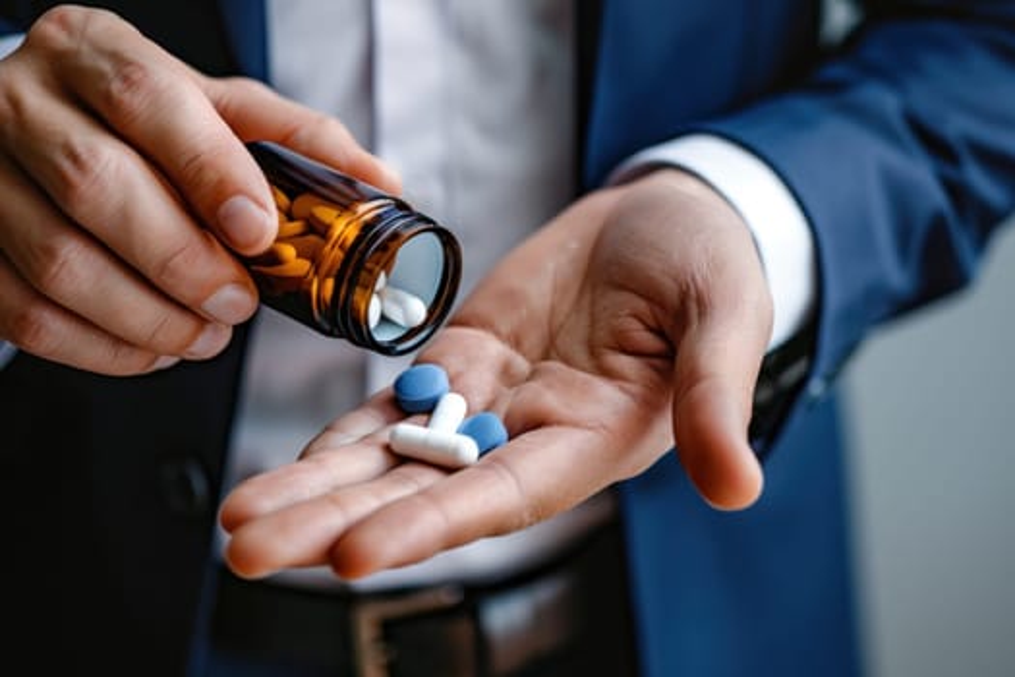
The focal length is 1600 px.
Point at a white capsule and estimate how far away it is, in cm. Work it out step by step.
Location: (434, 445)
Edges: (389, 436), (478, 455)
Apparent size = √((478 − 389)² + (455 − 436)²) = 91 px
True size ≈ 2.2 cm
Distance from the camera = focal length × true size ÷ apparent size = 1600 × 2.2 ÷ 91 = 38.7 cm
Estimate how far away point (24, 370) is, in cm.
51.8
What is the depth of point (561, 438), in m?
0.38
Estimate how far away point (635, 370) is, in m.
0.40
